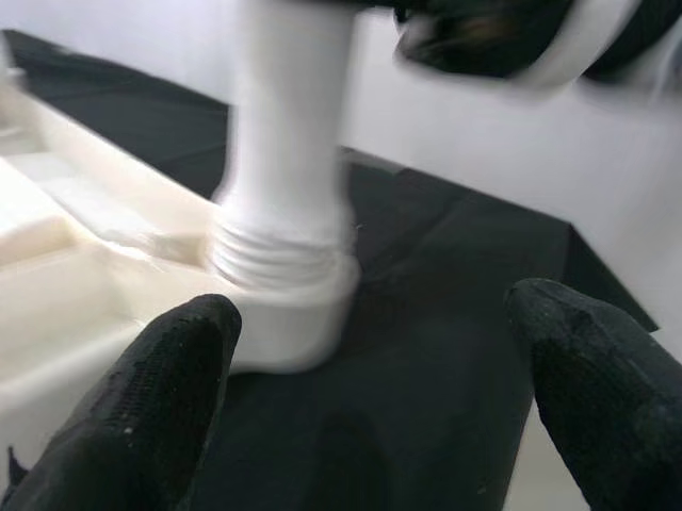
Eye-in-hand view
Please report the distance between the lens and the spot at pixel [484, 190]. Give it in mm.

About 386 millimetres.

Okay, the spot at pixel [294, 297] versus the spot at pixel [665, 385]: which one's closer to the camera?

The spot at pixel [665, 385].

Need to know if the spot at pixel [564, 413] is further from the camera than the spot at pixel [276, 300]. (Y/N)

N.

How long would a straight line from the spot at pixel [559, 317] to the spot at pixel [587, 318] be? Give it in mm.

About 6 millimetres.

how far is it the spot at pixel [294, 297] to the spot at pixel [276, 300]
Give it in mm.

About 7 millimetres.

